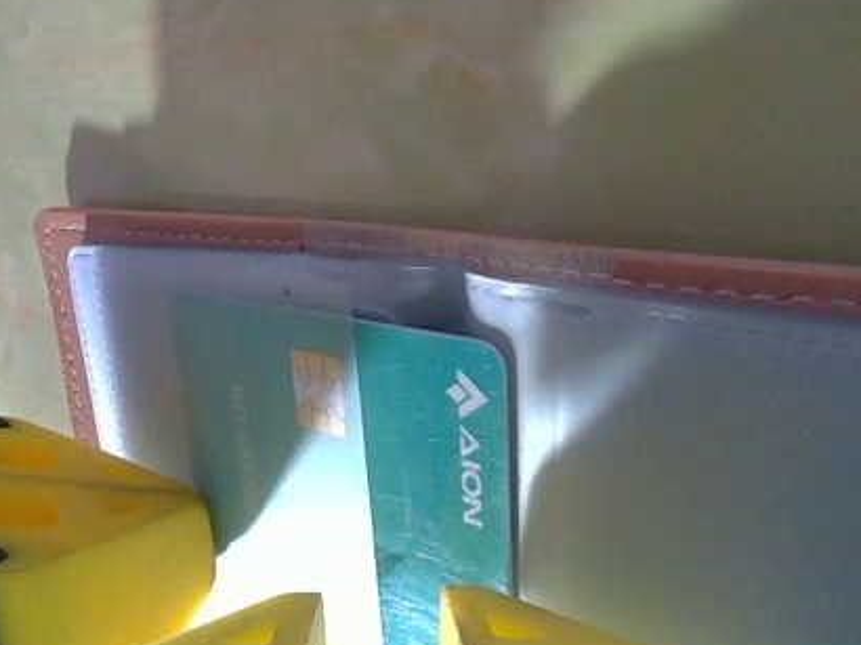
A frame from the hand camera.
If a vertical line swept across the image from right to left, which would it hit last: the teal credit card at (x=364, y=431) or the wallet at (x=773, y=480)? the teal credit card
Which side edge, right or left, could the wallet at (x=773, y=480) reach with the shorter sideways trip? right
